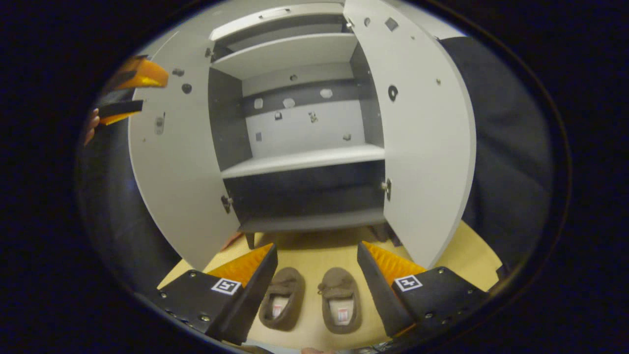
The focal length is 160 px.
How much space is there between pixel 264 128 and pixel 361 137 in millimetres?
425

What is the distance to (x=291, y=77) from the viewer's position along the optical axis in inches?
21.38

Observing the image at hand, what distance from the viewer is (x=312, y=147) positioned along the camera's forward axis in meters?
0.66

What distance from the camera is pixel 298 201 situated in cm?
57.8

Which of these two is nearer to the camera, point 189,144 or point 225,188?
point 189,144

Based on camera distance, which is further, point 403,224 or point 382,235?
point 382,235

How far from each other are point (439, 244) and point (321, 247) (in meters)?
0.36

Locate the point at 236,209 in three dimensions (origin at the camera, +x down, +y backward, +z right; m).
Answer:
(0.107, -0.460, -0.256)

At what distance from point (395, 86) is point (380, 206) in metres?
0.39

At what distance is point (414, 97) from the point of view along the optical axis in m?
0.20

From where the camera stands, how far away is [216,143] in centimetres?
40.4

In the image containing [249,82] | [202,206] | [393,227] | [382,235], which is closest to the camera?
[202,206]

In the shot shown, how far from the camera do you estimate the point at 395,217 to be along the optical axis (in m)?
0.38

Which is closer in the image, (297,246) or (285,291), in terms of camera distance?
(285,291)

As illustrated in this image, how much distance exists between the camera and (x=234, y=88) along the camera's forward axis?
1.602ft

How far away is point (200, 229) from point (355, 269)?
0.42 metres

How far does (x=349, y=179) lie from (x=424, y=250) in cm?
46.9

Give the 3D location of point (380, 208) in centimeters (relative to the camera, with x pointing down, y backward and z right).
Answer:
(9.7, -45.6, 20.3)

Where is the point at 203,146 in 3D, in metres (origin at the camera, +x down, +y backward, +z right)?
(-0.104, -0.339, -0.301)

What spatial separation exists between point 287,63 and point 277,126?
1.076 feet

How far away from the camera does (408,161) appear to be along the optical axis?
0.29 metres

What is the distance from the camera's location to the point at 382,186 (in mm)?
432

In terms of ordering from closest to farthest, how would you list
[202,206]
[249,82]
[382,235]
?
1. [202,206]
2. [382,235]
3. [249,82]
